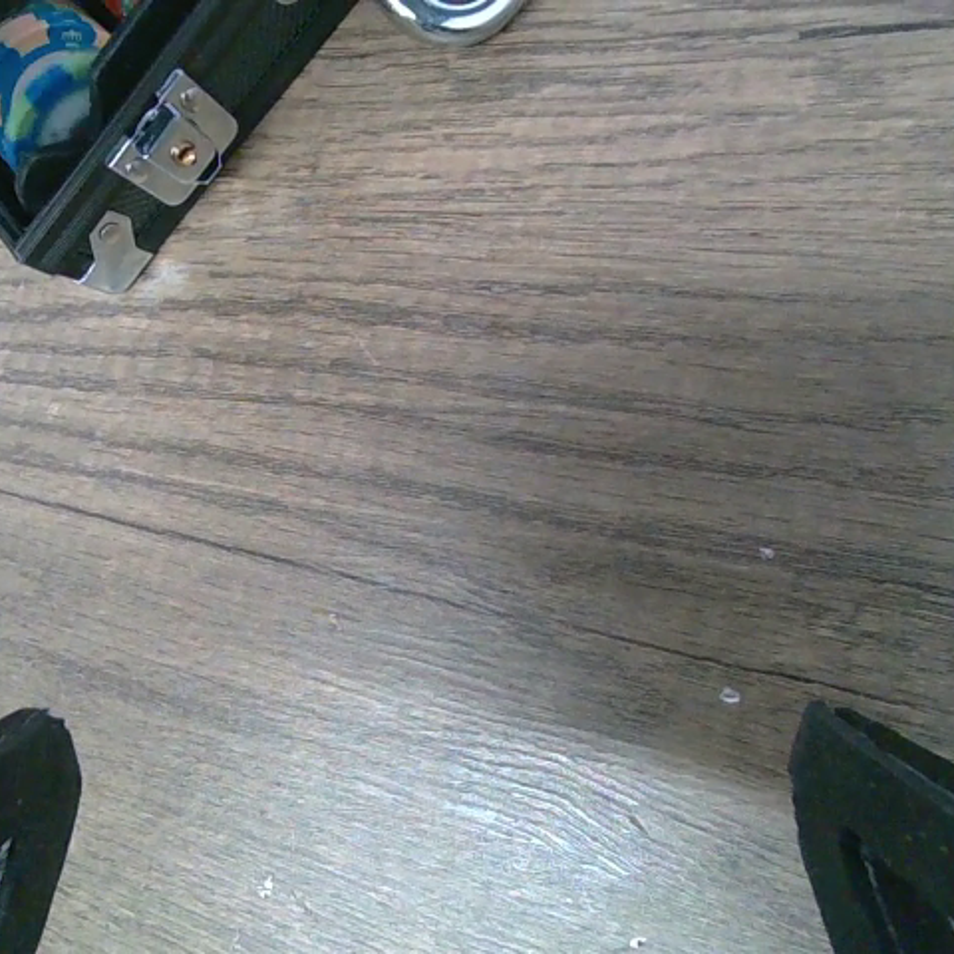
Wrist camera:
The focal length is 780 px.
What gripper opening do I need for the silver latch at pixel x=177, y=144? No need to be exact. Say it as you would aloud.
two centimetres
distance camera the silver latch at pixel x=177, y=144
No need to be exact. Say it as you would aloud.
eighteen centimetres
